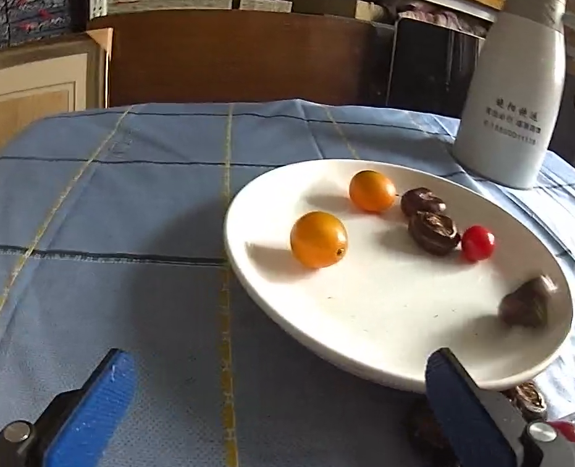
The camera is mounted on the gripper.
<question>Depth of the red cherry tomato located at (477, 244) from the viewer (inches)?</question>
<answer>I'd estimate 10.8 inches.</answer>
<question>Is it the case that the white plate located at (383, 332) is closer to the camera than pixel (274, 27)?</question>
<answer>yes</answer>
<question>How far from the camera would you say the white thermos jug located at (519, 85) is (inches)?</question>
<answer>Depth: 15.6 inches.</answer>
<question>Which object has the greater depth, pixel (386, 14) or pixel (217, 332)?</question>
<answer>Pixel (386, 14) lies farther out.</answer>
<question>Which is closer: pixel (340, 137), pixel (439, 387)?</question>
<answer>Pixel (439, 387), it seems.</answer>
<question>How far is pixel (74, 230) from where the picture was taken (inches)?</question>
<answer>10.8 inches or so.</answer>
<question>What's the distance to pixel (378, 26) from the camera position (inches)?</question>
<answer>That's 42.2 inches.</answer>
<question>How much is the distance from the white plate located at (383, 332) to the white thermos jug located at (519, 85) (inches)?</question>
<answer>Best guess: 15.5 inches.</answer>
